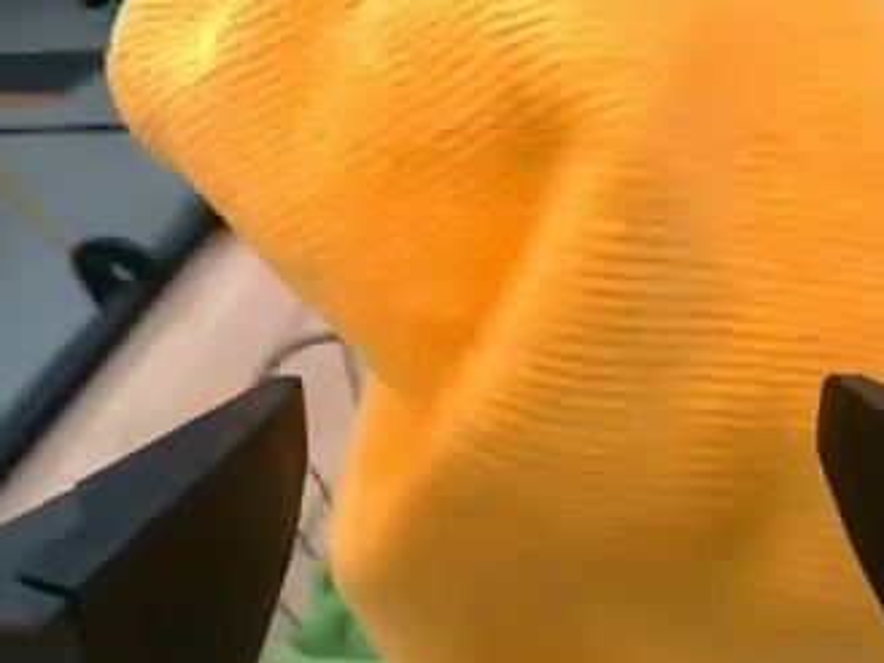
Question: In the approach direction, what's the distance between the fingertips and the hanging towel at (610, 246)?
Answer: around 1.6 centimeters

